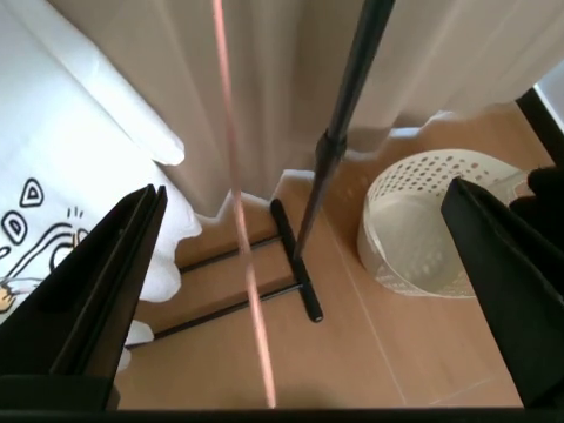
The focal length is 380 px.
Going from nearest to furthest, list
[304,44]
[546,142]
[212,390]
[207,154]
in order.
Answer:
[304,44] → [207,154] → [212,390] → [546,142]

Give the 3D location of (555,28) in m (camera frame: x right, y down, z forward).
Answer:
(0.682, -0.457, 0.967)

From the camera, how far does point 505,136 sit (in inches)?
54.70

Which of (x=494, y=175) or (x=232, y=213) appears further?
(x=232, y=213)

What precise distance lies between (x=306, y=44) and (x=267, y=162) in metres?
0.349

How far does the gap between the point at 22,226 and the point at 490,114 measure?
59.00 inches

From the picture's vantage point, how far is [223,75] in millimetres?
662

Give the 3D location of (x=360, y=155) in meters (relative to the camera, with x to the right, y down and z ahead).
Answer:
(0.275, -0.197, 1.357)

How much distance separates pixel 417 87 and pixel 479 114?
1.697ft

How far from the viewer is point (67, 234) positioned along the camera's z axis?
1.534 feet

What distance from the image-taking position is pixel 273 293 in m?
1.187

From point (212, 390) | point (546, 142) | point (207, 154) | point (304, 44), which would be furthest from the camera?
point (546, 142)

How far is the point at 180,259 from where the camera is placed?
121.9 cm

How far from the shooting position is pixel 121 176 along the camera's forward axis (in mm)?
538

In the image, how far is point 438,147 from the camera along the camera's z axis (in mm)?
1376

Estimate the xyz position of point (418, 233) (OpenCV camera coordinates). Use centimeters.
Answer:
(44.5, 7.0, 125.9)

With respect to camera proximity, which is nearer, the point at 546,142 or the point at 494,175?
the point at 494,175

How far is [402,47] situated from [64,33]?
663mm

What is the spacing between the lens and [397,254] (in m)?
1.231

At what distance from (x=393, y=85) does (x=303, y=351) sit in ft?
2.562

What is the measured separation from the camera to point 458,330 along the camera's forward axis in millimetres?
1180

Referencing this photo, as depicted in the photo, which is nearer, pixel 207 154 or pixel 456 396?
pixel 207 154

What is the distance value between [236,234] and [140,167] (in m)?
0.694
